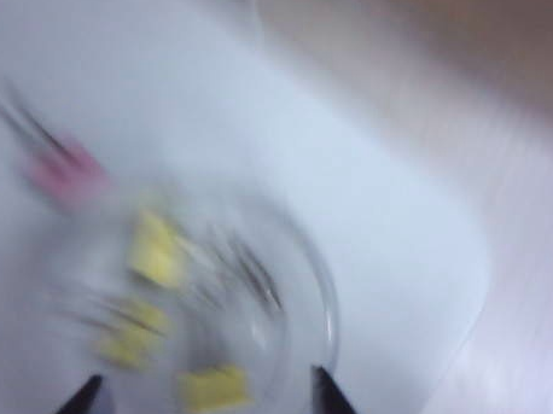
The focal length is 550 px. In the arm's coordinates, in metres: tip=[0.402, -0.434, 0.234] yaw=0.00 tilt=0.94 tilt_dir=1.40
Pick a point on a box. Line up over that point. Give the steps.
Box: pixel (291, 277)
Spot straight below the gripper: (156, 400)
Gap right in the picture ≈ 0.058 m
Gap up in the picture ≈ 0.056 m
Picture right, in the arm's axes = (cos(yaw), sin(yaw)) = (cos(0.00), sin(0.00)) = (1.000, 0.000)
Picture up, in the arm's axes = (-sin(yaw), cos(yaw)) = (0.000, 1.000)
Move = gap right · picture right + gap up · picture up = 0.058 · (1.000, 0.000) + 0.056 · (0.000, 1.000) = (0.058, 0.056) m
Target = tip + move = (0.402, -0.434) + (0.058, 0.056) = (0.460, -0.378) m
Distance to move = √(0.058² + 0.056²) = 0.081 m
Lined up already (within 0.02 m)? 0.081 ≥ 0.02, so no
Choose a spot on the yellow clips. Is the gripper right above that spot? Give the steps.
Yellow clips: pixel (213, 390)
Spot straight below the gripper: (156, 400)
Gap right in the picture ≈ 0.024 m
Gap up in the picture ≈ 0.004 m
Picture right, in the arm's axes = (cos(yaw), sin(yaw)) = (cos(0.00), sin(0.00)) = (1.000, 0.000)
Picture up, in the arm's axes = (-sin(yaw), cos(yaw)) = (0.000, 1.000)
Move = gap right · picture right + gap up · picture up = 0.024 · (1.000, 0.000) + 0.004 · (0.000, 1.000) = (0.024, 0.004) m
Target = tip + move = (0.402, -0.434) + (0.024, 0.004) = (0.426, -0.430) m
Distance to move = √(0.024² + 0.004²) = 0.024 m
Lined up (within 0.02 m)? 0.024 ≥ 0.02, so no
